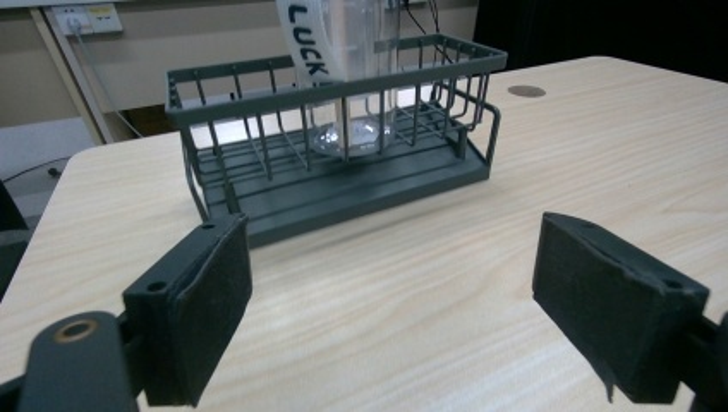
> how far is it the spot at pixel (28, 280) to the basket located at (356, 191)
8.9 inches or so.
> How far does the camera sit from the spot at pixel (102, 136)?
54.7 inches or so.
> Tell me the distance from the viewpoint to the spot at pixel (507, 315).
Its depth is about 8.4 inches.
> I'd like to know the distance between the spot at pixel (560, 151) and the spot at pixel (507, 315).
Approximately 9.0 inches.
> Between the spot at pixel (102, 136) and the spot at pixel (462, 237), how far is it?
I'd say 61.7 inches.
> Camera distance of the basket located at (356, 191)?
Depth: 11.4 inches.
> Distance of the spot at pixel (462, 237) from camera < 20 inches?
Yes
